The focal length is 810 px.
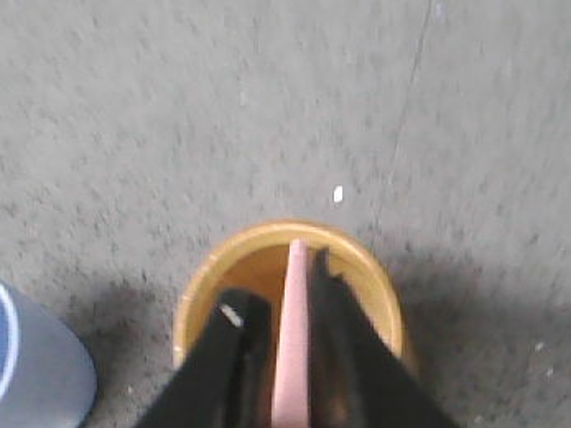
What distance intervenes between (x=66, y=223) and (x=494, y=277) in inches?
9.42

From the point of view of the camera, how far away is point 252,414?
0.09 metres

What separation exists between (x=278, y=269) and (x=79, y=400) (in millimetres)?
142

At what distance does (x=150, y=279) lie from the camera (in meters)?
0.45

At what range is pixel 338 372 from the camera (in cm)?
9.1

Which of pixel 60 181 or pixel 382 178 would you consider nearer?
pixel 382 178

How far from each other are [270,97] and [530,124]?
5.70 inches

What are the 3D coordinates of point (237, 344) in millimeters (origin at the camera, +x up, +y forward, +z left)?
(-15, 96, 6)

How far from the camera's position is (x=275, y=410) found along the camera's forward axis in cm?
8.7

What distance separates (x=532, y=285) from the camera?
401 millimetres

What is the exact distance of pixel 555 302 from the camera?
39.6cm

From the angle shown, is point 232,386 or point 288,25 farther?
point 288,25

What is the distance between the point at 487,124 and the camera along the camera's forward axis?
43.3 cm

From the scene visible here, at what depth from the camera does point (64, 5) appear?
0.53m

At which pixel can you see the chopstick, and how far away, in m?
[290, 390], 0.100 m

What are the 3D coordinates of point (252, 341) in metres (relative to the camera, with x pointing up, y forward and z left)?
(-0.015, 0.097, 0.004)

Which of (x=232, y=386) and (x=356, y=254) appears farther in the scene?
(x=356, y=254)
